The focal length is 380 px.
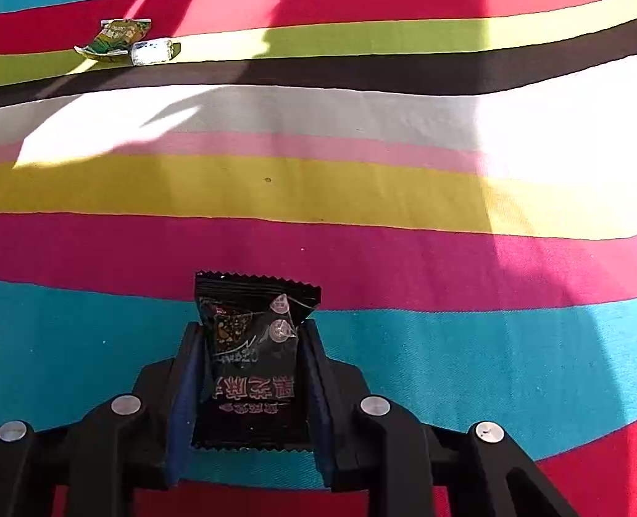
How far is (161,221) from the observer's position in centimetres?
15.7

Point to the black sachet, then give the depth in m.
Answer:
[255, 362], 0.098 m

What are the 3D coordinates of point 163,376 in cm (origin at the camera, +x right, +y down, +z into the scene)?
(-3.9, 3.1, 8.8)

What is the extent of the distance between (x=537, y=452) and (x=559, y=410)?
0.84 inches

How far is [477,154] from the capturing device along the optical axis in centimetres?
21.6

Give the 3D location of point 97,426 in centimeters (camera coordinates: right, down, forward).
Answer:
(-4.5, 3.6, 6.4)

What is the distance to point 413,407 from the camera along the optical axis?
0.121m

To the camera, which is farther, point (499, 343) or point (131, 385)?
point (499, 343)

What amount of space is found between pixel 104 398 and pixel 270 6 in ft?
1.097

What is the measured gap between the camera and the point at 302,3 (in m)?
0.290

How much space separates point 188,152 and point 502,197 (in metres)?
0.174

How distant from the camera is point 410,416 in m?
0.083

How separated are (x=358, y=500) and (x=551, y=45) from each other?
1.084 ft

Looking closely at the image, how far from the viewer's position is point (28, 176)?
16.7 cm

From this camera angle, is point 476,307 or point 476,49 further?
point 476,49

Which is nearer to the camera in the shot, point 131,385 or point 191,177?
point 131,385

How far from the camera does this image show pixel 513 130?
230mm

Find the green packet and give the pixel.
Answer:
(116, 39)

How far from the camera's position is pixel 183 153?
187mm
